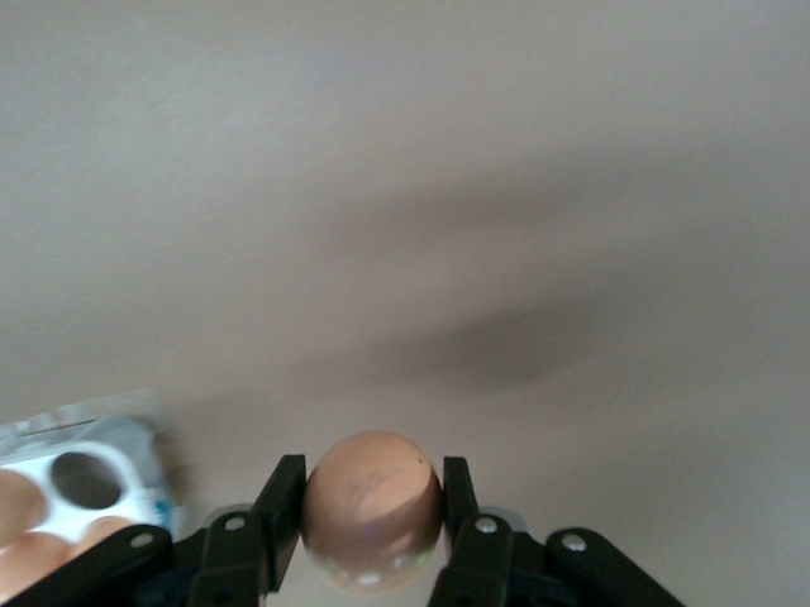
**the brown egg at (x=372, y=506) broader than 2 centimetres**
yes

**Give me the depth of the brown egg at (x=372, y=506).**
12.9 centimetres

